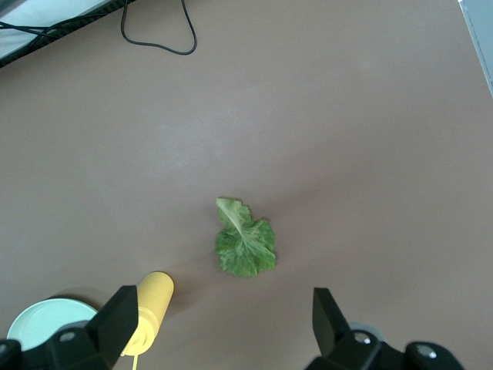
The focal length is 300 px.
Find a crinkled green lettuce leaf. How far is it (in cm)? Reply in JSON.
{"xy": [245, 240], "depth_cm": 56.4}
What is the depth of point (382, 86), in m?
0.563
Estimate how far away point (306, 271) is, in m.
0.596
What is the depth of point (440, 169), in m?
0.585
